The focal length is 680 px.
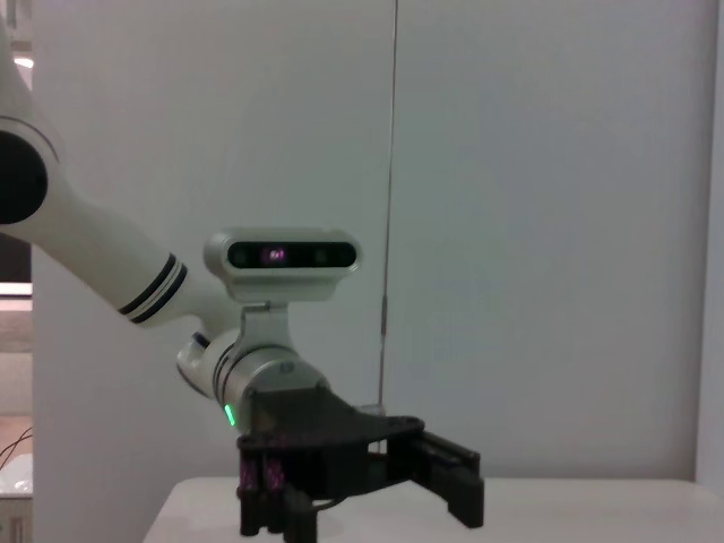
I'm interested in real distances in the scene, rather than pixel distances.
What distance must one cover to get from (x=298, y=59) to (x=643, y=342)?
18.99 inches

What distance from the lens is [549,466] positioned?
76.3cm

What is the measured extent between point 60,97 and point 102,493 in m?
0.404

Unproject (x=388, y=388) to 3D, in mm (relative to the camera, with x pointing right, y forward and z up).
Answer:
(20, 735, -124)

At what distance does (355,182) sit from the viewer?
0.716 m

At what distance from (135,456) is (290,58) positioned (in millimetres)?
441

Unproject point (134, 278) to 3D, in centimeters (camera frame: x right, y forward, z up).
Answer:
(-14.8, 43.2, -0.3)

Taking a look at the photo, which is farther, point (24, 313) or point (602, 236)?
point (24, 313)

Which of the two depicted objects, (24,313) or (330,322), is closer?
(330,322)

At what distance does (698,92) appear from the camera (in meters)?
0.754

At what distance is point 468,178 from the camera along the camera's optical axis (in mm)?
730

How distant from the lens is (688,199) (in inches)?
29.95

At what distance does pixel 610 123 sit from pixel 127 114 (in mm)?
504

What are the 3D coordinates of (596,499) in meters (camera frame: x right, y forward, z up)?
(0.233, 0.708, -0.232)

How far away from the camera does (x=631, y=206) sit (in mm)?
753

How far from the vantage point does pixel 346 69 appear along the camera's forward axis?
0.709 m

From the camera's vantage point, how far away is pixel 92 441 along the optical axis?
71.2cm

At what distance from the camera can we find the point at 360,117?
71.3 centimetres

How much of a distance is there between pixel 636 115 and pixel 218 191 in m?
0.453

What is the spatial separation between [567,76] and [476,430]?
0.393 m
